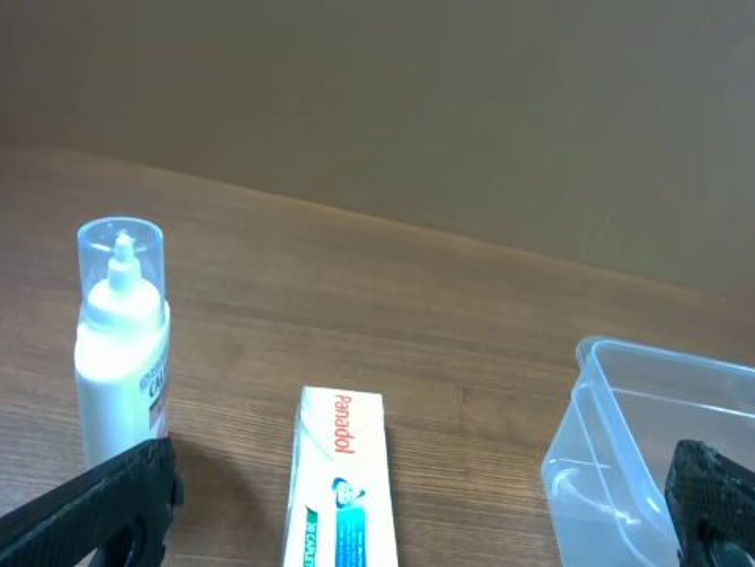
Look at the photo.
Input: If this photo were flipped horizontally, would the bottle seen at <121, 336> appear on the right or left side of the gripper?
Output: right
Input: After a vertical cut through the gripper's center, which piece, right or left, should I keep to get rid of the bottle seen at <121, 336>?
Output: right
